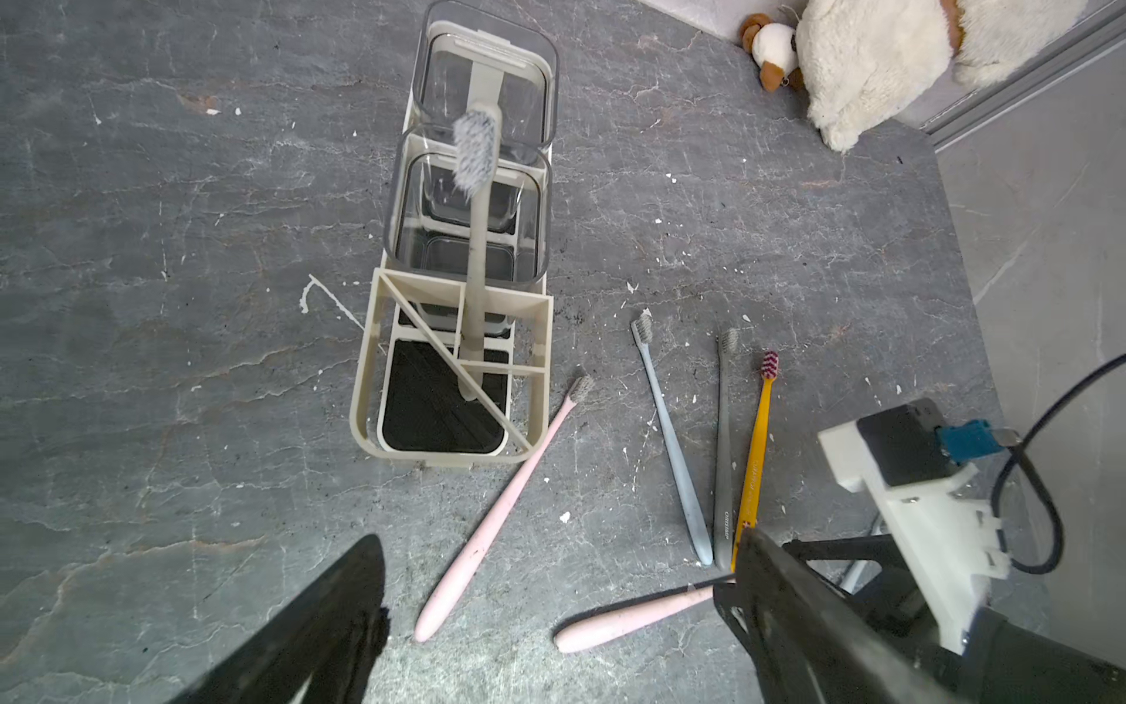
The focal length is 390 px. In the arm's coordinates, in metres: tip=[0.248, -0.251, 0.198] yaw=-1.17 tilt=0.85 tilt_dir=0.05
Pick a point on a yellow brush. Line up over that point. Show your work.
Yellow brush: pixel (752, 485)
Where the gripper would land: (460, 506)
Gap right in the image ~ 0.234 m
Gap up in the image ~ 0.008 m
Image right, in the arm's axes = (cos(yaw), sin(yaw)) = (cos(-1.17), sin(-1.17)) = (0.390, -0.921)
Image up, in the arm's axes = (-sin(yaw), cos(yaw)) = (0.921, 0.390)
Move = gap right * image right + gap up * image up = 0.234 * (0.390, -0.921) + 0.008 * (0.921, 0.390) = (0.099, -0.212) m
Goal = tip + move = (0.248, -0.251) + (0.099, -0.212) = (0.347, -0.463) m
Distance to move = sqrt(0.099**2 + (-0.212)**2) = 0.234 m
Lined up to begin with (within 0.02 m)? 0.234 >= 0.02, so no
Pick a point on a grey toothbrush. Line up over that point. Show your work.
Grey toothbrush: pixel (643, 326)
Where the gripper would land: (460, 506)
Gap right in the image ~ 0.134 m
Gap up in the image ~ 0.126 m
Image right, in the arm's axes = (cos(yaw), sin(yaw)) = (cos(-1.17), sin(-1.17)) = (0.390, -0.921)
Image up, in the arm's axes = (-sin(yaw), cos(yaw)) = (0.921, 0.390)
Move = gap right * image right + gap up * image up = 0.134 * (0.390, -0.921) + 0.126 * (0.921, 0.390) = (0.168, -0.074) m
Goal = tip + move = (0.248, -0.251) + (0.168, -0.074) = (0.416, -0.325) m
Distance to move = sqrt(0.168**2 + (-0.074)**2) = 0.184 m
Lined up to begin with (within 0.02 m)? 0.184 >= 0.02, so no
